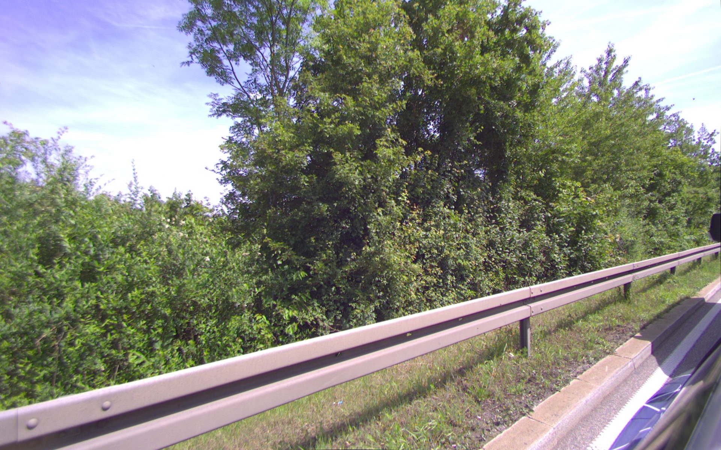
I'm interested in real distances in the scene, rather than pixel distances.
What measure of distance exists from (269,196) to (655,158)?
1785 cm

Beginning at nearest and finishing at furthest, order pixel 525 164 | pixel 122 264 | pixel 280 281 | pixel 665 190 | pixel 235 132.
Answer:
pixel 122 264 → pixel 235 132 → pixel 280 281 → pixel 525 164 → pixel 665 190

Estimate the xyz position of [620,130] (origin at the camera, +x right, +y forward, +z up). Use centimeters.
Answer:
(1000, 1408, 329)

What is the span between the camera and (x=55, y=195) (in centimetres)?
408

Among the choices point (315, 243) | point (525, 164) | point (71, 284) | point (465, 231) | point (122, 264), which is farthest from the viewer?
point (525, 164)

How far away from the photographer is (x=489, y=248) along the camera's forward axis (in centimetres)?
792

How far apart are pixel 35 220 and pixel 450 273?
6.11 metres

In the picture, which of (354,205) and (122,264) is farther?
(354,205)

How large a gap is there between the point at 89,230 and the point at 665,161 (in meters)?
22.7

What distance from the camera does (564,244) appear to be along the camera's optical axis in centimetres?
1008

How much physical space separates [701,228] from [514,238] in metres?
21.0

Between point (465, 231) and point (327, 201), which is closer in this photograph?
point (327, 201)

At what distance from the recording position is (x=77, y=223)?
351 cm

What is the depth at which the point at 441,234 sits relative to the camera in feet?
21.4

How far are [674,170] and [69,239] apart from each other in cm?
2581

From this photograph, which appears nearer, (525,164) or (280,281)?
(280,281)

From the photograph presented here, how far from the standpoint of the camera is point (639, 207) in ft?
52.3

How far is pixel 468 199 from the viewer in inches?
307

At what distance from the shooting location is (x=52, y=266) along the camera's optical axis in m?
3.72

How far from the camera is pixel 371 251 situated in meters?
5.35

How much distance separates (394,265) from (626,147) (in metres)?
12.3

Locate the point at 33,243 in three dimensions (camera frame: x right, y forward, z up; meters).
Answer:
(-2.95, 3.42, -0.20)

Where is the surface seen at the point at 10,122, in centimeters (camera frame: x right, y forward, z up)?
(-399, 431, 109)
